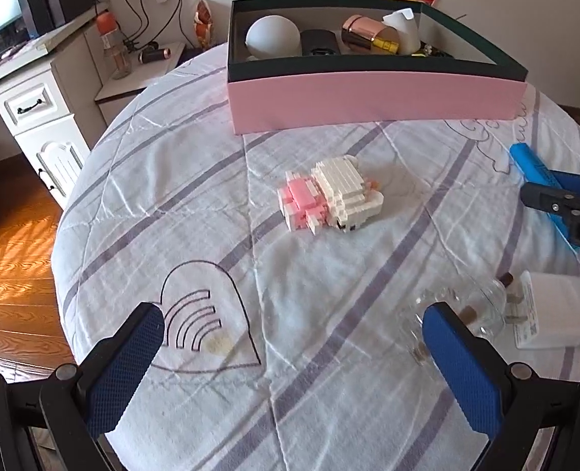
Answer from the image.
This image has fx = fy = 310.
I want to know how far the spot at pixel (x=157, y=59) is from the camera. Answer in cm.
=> 97.7 cm
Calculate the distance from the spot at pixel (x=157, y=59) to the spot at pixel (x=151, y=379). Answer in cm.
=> 120.5 cm
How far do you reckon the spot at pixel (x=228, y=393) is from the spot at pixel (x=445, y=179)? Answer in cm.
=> 18.8 cm
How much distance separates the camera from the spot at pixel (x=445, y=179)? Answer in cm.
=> 19.7 cm
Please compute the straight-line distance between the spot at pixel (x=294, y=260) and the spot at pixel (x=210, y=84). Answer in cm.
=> 21.7 cm
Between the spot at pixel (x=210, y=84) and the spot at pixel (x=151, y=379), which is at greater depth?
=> The spot at pixel (x=210, y=84)
